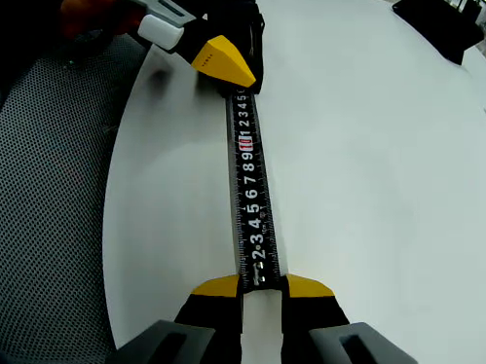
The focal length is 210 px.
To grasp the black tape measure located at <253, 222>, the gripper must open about 1 inch.
